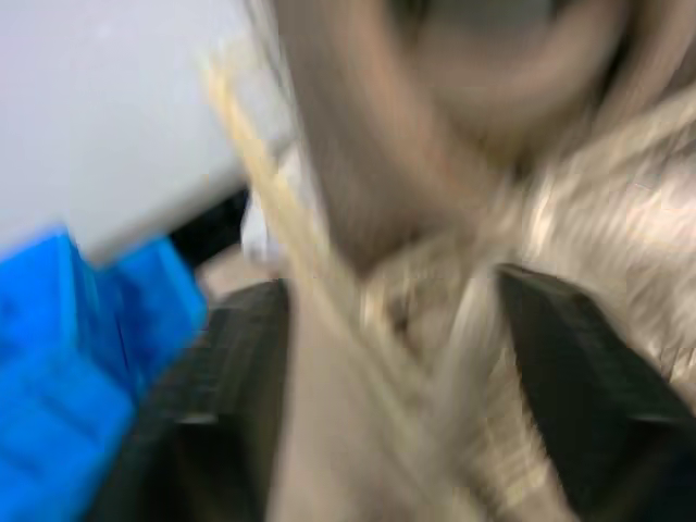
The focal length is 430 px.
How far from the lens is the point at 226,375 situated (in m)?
0.061

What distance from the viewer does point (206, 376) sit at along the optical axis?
2.41 inches

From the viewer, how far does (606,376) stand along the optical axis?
2.43 inches

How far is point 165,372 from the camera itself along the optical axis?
0.063 meters

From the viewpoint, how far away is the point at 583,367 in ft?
0.214

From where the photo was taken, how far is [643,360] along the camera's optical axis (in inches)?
2.48

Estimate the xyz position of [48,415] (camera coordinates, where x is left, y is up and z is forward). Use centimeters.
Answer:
(17.8, -9.2, 24.8)

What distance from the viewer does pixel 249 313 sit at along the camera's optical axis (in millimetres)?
75

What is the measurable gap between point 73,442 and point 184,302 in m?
0.161

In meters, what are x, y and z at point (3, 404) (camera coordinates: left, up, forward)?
(0.190, -0.079, 0.231)

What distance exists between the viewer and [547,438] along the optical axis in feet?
0.245

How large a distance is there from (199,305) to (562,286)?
0.363 m

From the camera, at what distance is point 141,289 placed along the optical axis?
39.7cm

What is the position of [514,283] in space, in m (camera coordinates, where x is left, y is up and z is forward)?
(-0.034, -0.005, 0.090)
